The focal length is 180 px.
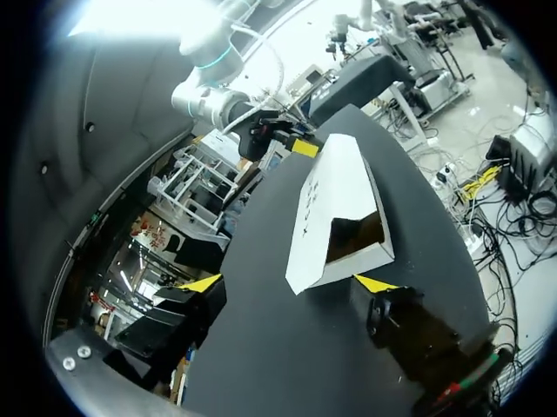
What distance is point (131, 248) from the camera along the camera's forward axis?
2.68m

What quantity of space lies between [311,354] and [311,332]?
3.4 centimetres

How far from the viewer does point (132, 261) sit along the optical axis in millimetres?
3347

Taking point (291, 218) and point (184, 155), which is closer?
point (291, 218)

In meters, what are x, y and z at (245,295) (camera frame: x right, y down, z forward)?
(-0.098, 0.197, 0.407)

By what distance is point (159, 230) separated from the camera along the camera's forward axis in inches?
107.13

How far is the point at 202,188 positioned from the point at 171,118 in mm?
2244

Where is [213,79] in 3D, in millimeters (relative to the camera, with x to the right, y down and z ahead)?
(-169, -314, 314)

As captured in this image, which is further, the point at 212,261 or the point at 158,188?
the point at 158,188

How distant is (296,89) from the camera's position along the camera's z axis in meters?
3.72

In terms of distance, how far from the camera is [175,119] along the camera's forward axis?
3455mm

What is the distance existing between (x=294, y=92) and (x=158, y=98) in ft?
10.44

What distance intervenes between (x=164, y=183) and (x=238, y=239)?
9.131 ft

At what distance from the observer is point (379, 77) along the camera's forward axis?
0.80 m

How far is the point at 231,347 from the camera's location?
31.6cm

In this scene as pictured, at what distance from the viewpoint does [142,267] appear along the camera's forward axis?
11.370 feet

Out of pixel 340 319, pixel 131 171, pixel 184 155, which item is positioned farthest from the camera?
pixel 184 155
